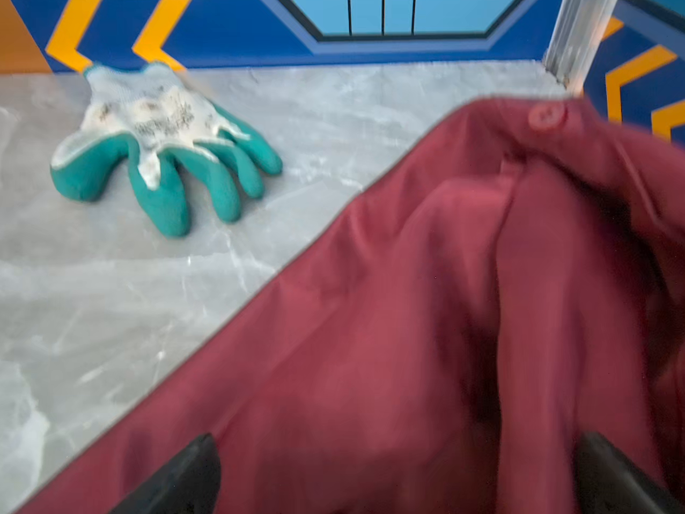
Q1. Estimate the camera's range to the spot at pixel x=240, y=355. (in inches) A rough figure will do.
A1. About 7 in.

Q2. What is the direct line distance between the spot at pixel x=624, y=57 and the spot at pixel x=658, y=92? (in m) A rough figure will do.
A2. About 0.06 m.

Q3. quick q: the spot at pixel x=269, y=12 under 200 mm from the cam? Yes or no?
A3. No.

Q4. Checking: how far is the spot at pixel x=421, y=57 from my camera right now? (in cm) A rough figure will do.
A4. About 43 cm.

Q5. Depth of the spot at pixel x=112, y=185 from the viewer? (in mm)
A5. About 273 mm.

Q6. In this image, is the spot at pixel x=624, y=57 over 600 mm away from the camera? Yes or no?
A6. No.

